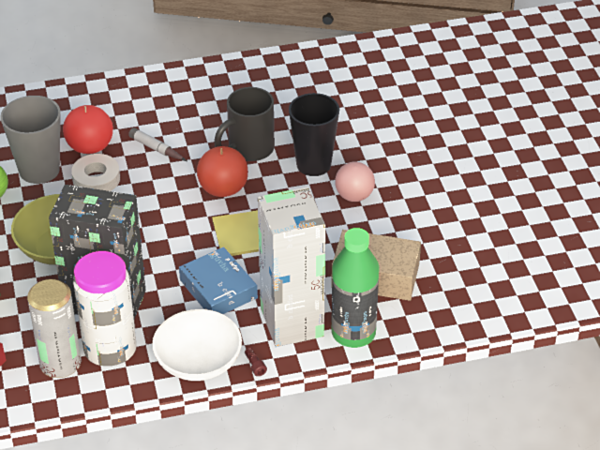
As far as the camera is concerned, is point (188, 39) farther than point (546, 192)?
Yes

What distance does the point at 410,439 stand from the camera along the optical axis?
2.90 m

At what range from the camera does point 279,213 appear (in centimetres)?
190.8

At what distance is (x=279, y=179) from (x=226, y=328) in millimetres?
317

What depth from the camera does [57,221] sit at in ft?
6.39

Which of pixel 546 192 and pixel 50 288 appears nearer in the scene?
pixel 50 288

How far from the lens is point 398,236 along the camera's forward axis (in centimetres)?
217.1

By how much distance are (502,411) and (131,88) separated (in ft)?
3.33

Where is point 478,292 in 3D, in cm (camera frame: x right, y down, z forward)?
(24.0, 9.0, 209.4)

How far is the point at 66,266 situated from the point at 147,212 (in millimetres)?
233

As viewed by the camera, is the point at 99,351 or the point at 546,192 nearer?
the point at 99,351

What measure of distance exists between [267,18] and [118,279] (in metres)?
1.99

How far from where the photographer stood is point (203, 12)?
12.547 feet

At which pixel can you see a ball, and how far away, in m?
[354, 181], 2.182 m

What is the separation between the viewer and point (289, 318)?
6.534ft

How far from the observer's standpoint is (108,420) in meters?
1.95

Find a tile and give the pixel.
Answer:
(237,232)

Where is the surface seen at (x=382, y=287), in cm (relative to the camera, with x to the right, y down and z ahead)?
(11.1, 8.3, 207.6)

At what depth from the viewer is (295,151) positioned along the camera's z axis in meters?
2.24
